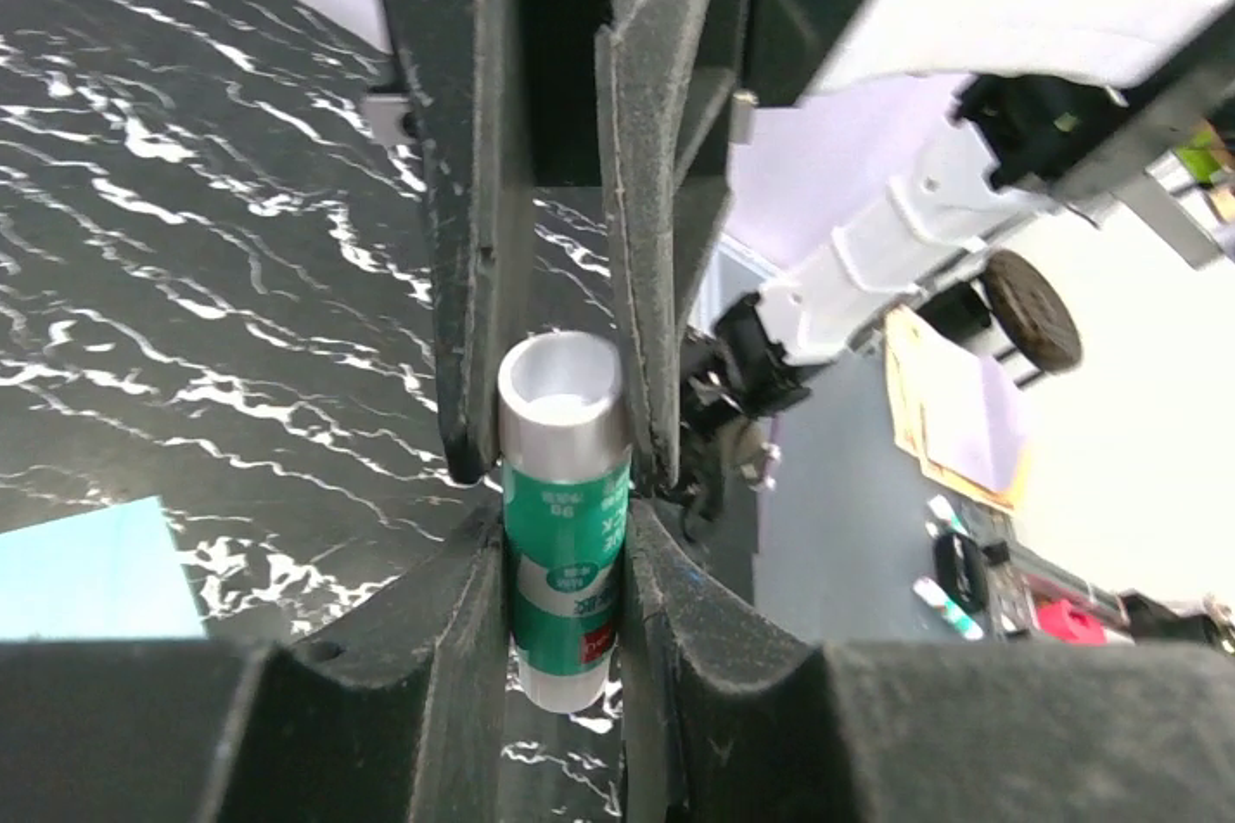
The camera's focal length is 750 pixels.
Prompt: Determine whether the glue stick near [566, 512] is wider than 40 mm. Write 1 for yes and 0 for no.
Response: 0

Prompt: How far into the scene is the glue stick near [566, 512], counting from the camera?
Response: 113 mm

